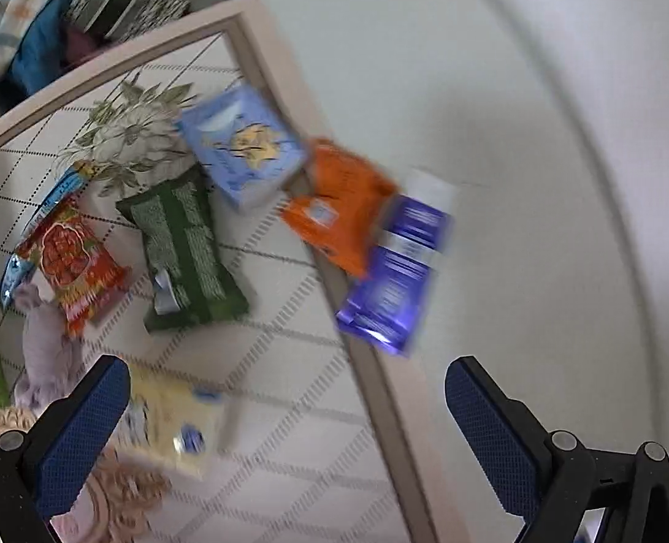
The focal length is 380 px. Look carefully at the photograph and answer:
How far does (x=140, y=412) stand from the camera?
23.1cm

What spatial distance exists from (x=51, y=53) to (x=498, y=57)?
884 millimetres

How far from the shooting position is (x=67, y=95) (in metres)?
0.303

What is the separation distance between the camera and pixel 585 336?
30.5 centimetres

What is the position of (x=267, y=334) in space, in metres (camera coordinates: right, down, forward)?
(-0.052, 0.049, 0.289)

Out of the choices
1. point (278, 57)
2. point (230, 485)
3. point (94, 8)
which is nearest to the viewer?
point (230, 485)

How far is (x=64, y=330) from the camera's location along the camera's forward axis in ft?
0.851

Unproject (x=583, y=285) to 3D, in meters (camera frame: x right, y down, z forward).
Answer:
(0.244, 0.017, 0.311)

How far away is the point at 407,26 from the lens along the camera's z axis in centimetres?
33.2

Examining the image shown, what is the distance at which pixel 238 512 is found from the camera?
268 mm

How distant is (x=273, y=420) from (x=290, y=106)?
267 mm

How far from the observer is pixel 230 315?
0.905 ft

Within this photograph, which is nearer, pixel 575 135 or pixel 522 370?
pixel 522 370

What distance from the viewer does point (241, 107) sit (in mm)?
279

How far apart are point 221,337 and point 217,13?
33.1 centimetres

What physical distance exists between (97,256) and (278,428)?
0.204m

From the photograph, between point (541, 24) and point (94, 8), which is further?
point (94, 8)

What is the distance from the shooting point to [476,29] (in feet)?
1.110

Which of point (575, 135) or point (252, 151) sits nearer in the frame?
point (252, 151)

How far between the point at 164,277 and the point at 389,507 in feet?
0.866

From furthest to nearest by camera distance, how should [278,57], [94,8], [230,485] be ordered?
[94,8], [278,57], [230,485]

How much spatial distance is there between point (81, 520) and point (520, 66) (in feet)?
2.186

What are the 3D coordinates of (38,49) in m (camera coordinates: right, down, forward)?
(-0.637, -0.487, 0.529)
